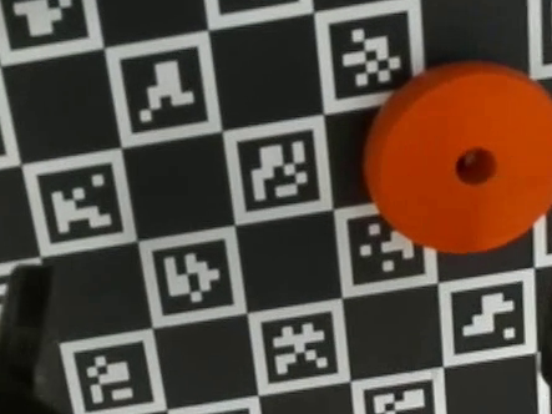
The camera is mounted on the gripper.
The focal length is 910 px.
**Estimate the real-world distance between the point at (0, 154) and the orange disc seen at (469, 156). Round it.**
9 centimetres or so.

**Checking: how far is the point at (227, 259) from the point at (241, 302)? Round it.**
It comes to 1 centimetre.

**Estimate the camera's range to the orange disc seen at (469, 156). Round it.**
Somewhere near 19 centimetres.

